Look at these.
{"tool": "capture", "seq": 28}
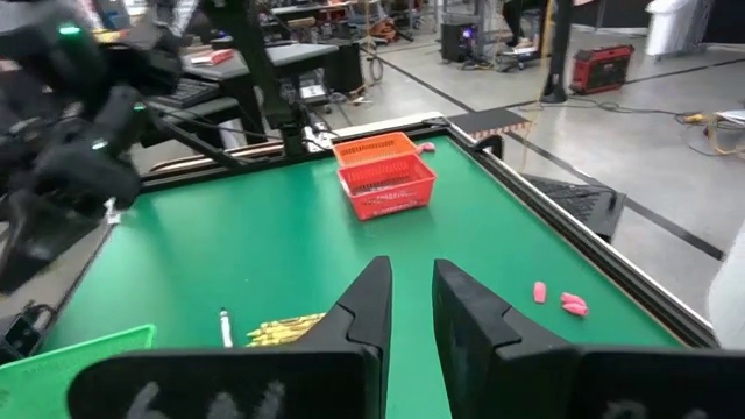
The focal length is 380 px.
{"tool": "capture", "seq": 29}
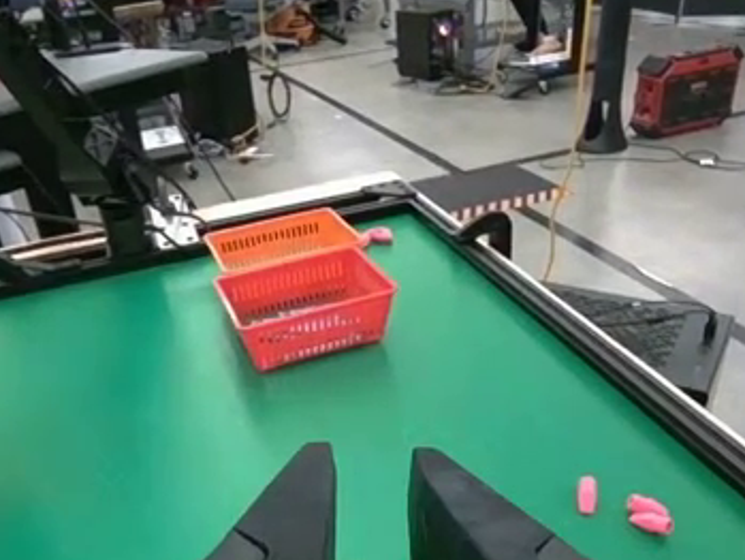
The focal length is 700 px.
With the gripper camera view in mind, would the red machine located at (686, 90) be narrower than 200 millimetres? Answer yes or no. no
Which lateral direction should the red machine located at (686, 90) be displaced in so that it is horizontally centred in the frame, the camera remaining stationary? left
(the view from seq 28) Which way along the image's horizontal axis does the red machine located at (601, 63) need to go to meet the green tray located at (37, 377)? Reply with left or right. left
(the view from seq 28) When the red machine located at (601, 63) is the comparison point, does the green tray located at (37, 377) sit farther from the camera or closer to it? closer
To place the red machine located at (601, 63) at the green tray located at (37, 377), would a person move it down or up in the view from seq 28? down
